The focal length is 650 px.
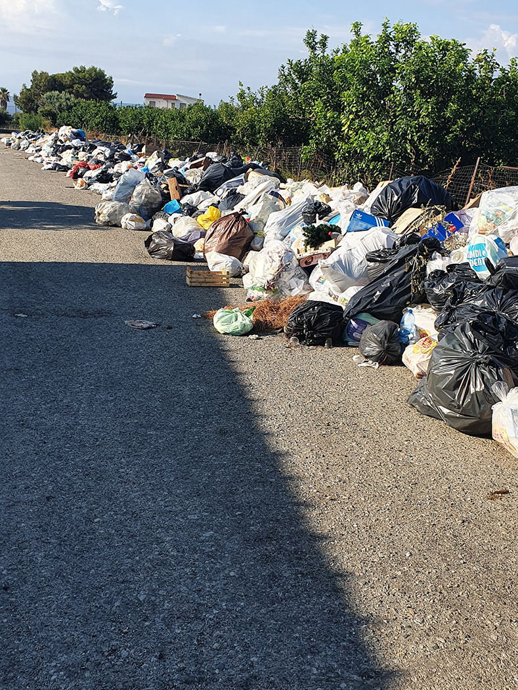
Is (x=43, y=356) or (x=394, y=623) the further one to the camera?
(x=43, y=356)

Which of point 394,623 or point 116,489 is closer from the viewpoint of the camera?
point 394,623

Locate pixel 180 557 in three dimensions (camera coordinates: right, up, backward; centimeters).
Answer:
(-37, -101, -308)

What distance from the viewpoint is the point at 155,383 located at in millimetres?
5176

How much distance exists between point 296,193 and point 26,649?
9.54 m

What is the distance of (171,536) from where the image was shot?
3.24 m

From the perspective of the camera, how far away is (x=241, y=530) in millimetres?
3322

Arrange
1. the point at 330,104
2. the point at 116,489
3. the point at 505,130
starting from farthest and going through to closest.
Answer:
the point at 330,104 → the point at 505,130 → the point at 116,489

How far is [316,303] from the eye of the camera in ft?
21.2

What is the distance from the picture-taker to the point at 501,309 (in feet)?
15.8

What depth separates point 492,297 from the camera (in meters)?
4.98

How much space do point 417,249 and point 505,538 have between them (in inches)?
135

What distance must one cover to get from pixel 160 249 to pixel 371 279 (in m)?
4.43

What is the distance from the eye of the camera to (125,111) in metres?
35.7

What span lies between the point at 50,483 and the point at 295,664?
5.89 ft

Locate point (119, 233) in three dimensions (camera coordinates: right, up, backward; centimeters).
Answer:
(-254, 205, -1207)

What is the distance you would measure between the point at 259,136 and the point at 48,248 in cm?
1158

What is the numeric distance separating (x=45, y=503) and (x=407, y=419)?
2626mm

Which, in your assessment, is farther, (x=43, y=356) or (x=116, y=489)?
(x=43, y=356)

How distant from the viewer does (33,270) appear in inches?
341

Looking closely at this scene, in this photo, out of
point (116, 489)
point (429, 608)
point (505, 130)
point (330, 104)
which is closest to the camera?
point (429, 608)

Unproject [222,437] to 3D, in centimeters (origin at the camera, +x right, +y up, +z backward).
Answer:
(-24, -62, -436)

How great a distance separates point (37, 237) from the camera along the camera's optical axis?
1083cm
